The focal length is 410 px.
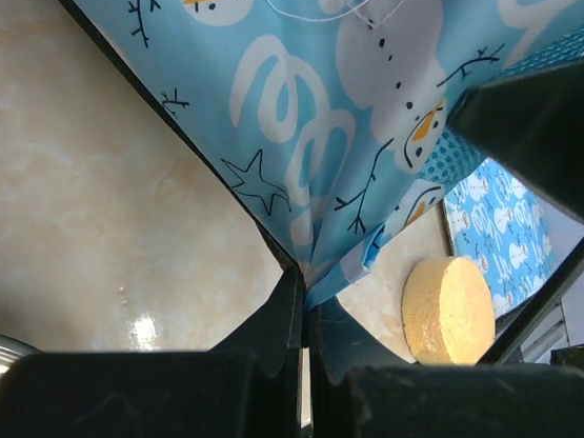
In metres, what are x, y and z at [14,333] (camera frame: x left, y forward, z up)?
(0.122, 0.181, -0.050)

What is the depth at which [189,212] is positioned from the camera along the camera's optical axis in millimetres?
248

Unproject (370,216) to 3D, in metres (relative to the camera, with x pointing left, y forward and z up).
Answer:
(-0.022, 0.115, 0.001)

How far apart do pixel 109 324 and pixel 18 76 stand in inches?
5.04

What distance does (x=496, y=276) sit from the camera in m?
0.471

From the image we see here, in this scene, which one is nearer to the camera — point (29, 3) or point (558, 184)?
point (558, 184)

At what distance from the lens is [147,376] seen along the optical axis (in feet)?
0.108

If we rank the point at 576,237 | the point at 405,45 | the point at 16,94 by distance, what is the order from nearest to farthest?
the point at 405,45, the point at 16,94, the point at 576,237

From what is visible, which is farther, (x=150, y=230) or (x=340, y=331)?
(x=150, y=230)

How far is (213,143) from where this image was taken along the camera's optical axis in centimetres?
12.7

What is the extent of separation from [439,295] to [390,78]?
0.900 feet

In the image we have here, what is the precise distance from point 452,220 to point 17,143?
15.06 inches

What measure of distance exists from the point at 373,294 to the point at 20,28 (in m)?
0.292

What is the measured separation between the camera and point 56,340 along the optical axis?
0.624ft

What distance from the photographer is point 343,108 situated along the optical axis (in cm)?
11.5

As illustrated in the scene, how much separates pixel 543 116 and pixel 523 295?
1.579ft

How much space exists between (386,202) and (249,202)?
0.137 ft

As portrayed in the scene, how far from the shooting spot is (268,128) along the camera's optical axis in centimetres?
11.9

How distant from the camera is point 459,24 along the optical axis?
4.05 inches

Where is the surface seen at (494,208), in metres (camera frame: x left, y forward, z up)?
(-0.254, 0.509, 0.013)

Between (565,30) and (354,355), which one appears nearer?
(354,355)

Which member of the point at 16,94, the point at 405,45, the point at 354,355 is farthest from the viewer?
the point at 16,94

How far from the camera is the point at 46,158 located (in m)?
0.202
